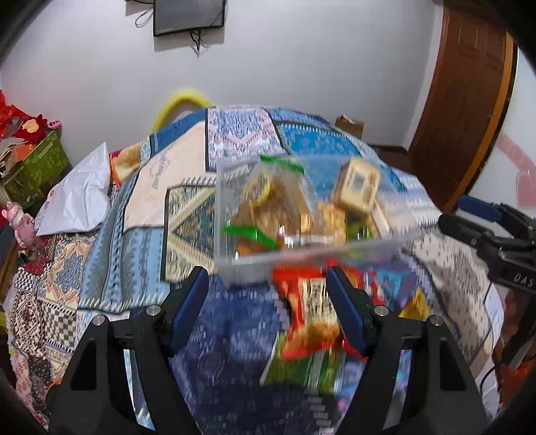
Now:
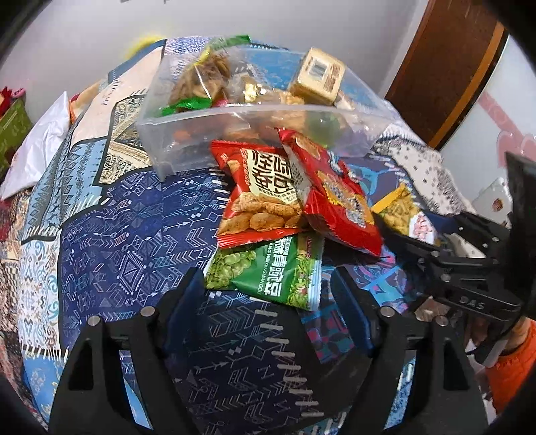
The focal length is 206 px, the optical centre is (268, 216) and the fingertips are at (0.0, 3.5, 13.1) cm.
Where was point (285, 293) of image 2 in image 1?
[320, 385]
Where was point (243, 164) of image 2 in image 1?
[300, 298]
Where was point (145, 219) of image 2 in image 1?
[219, 324]
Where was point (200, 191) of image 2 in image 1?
[263, 305]
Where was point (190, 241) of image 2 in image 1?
[258, 346]
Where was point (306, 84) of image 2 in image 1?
[348, 200]
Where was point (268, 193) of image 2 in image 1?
[317, 318]
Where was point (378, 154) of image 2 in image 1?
[403, 252]
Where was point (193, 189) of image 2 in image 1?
[257, 302]
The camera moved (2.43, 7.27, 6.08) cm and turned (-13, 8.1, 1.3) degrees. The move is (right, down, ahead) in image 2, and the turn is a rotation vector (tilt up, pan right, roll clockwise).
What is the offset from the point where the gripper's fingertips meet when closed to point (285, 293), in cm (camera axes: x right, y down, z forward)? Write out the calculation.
Match in image 1: (320, 385)
Lens distortion: too large to triangulate
Depth: about 12.4 cm
Right of the camera: about 1.1 cm
Down from the camera: about 4.9 cm
Offset = (right, down, depth) - fingertips = (1.1, 4.9, 12.4) - (0.0, 3.5, 13.1) = (1.1, 1.4, -0.7) cm
Between the fingers? maybe
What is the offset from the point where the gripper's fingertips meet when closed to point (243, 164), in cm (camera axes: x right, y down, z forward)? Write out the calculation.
Match in image 1: (300, 298)
Lens distortion: too large to triangulate
Depth: about 14.5 cm
Right of the camera = (x - centre x) * depth / focal length = (243 - 268) * 14.5 / 206 = -1.8 cm
Down from the camera = (y - centre y) * depth / focal length = (164 - 216) * 14.5 / 206 = -3.7 cm
Offset = (right, down, depth) - fingertips = (-1.8, -3.7, 14.5) - (0.0, 3.5, 13.1) = (-1.8, -7.2, 1.4) cm
Between the fingers? no
